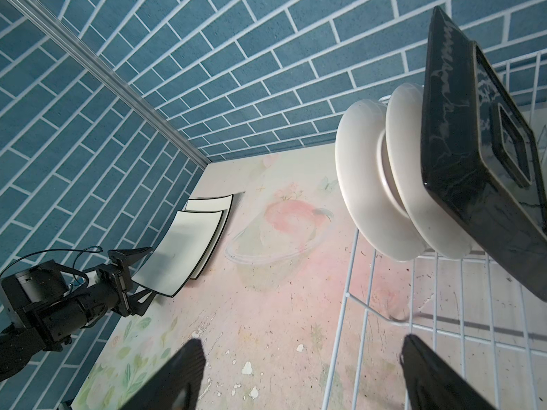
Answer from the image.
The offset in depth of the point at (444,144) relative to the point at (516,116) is -8 cm.
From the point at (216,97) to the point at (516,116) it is 59 cm.
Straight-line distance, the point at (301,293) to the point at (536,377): 29 cm.
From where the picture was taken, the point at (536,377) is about 20 cm away.
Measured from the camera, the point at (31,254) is 61 cm away.
